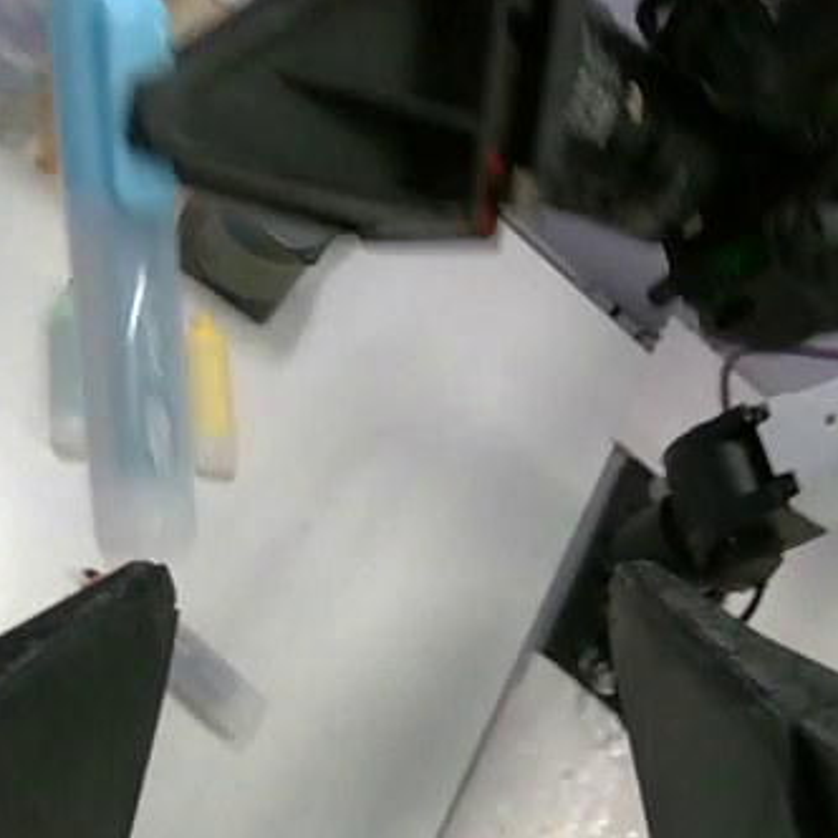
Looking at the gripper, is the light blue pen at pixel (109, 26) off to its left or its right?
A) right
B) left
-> B
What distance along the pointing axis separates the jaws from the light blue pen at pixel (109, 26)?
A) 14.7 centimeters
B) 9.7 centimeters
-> B
